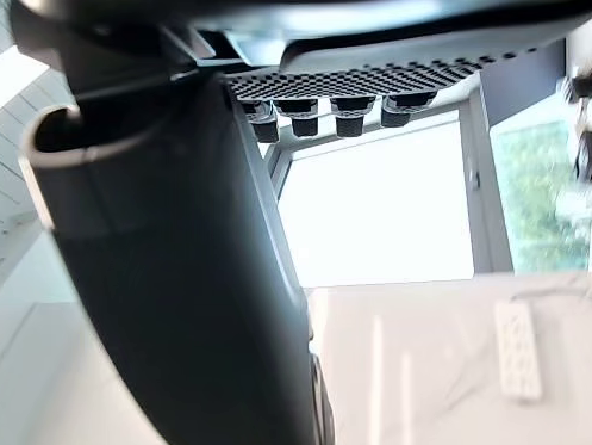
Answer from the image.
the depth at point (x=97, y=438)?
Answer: 1040 millimetres
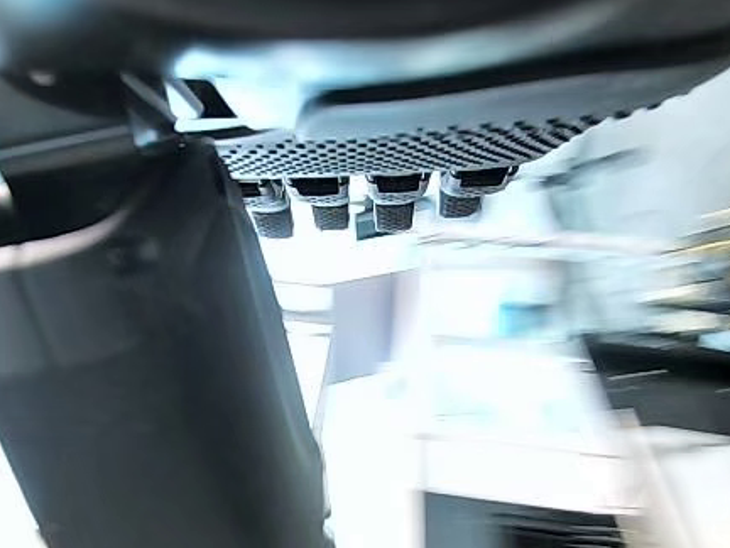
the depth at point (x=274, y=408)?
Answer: 60 millimetres
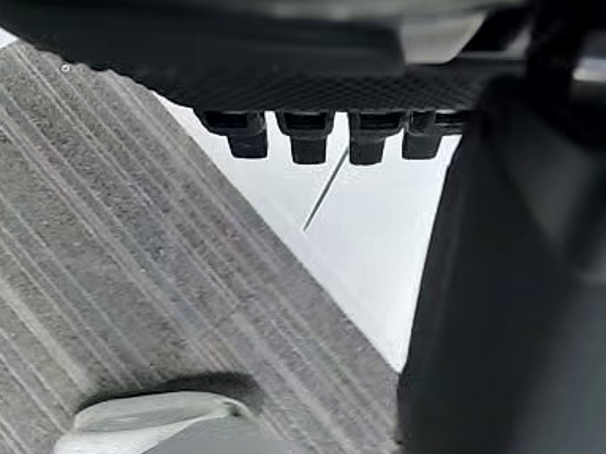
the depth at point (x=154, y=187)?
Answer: 582 millimetres
